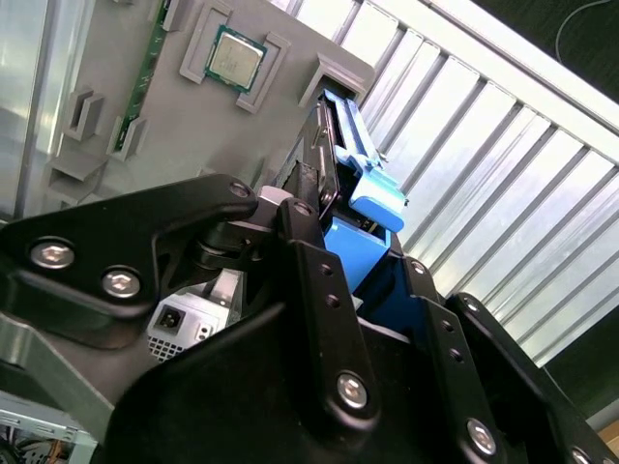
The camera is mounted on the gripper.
check: width of the small square chip @ [235, 60] < 3.1 in? (Y/N)
Y
For this image, determine the depth of the small square chip @ [235, 60]. Answer in a sentence.
It's about 11.1 in away.
